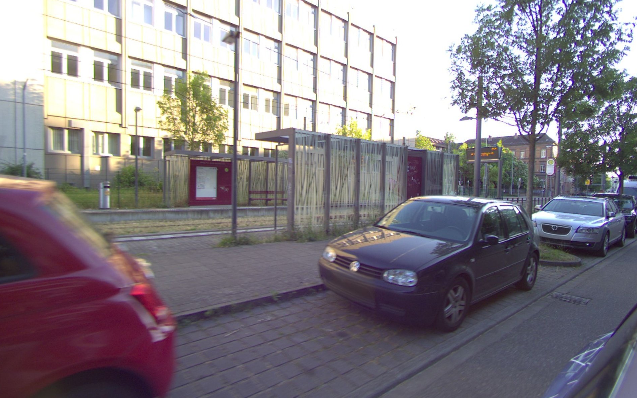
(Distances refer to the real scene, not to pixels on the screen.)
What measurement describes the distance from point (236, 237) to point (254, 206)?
11.0 meters

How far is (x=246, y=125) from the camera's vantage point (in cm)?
2923

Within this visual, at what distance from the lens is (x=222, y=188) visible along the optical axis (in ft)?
59.7

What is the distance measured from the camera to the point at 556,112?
807 centimetres

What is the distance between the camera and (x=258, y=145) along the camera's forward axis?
98.3 feet

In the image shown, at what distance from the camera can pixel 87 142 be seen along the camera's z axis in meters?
21.5

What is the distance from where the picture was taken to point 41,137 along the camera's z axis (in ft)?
58.9

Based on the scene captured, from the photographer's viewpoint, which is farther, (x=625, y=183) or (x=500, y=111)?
(x=625, y=183)

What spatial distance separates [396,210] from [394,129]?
130 feet

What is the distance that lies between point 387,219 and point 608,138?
1779 centimetres

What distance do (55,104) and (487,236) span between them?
25.4 meters

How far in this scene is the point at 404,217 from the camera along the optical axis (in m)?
4.82

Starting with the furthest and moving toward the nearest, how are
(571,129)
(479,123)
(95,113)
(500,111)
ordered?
1. (95,113)
2. (571,129)
3. (479,123)
4. (500,111)

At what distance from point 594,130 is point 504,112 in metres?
13.2

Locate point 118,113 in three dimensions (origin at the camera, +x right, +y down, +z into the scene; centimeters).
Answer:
(-1381, -569, 2273)

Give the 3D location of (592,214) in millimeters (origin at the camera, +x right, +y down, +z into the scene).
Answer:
(7216, 402, 8850)

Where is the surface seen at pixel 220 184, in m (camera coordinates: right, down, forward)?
(-5.36, -0.78, 18.13)

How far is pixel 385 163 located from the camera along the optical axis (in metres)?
10.5

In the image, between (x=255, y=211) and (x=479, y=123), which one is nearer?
(x=479, y=123)

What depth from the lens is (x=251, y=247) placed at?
693 cm

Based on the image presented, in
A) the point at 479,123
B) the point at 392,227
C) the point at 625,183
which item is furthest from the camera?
the point at 625,183

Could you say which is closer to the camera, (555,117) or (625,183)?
(555,117)

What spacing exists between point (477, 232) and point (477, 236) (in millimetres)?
49
